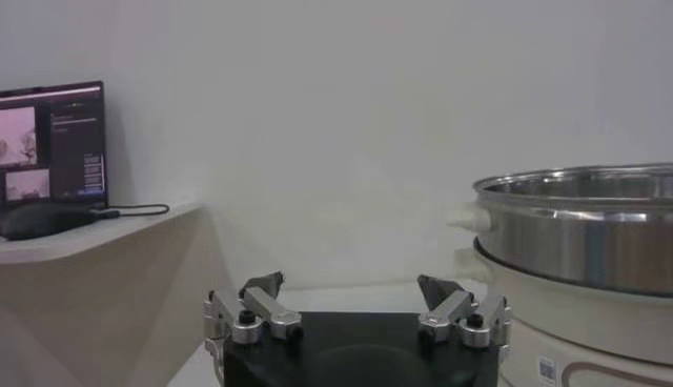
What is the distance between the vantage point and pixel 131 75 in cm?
70.6

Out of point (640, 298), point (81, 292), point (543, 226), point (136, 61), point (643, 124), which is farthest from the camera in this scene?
point (81, 292)

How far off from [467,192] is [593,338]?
399mm

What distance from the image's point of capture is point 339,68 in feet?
2.17

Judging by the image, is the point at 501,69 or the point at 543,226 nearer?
the point at 543,226

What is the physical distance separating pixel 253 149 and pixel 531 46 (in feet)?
1.82

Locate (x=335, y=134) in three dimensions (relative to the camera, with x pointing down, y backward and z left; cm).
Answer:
(-11.8, -67.5, 0.4)

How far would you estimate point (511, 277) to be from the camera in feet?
1.09

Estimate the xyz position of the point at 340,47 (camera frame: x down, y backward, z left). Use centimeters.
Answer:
(-28.0, -65.8, -0.4)

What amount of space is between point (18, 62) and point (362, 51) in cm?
72.8

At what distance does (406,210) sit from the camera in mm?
676

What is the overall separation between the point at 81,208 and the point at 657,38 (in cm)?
99.8

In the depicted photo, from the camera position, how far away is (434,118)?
0.65 meters

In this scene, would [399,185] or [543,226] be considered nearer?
[543,226]

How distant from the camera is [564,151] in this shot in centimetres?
63.5

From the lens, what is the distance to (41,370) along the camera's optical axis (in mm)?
793

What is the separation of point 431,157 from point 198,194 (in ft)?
1.56

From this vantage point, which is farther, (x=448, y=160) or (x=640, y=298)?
(x=448, y=160)

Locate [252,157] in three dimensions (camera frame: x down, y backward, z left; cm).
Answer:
(-7.6, -69.6, 17.2)

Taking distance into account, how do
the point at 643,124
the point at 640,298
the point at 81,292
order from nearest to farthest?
the point at 640,298 → the point at 643,124 → the point at 81,292

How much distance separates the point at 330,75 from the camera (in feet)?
2.18

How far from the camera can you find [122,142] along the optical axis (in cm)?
72.1

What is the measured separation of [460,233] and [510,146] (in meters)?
0.19
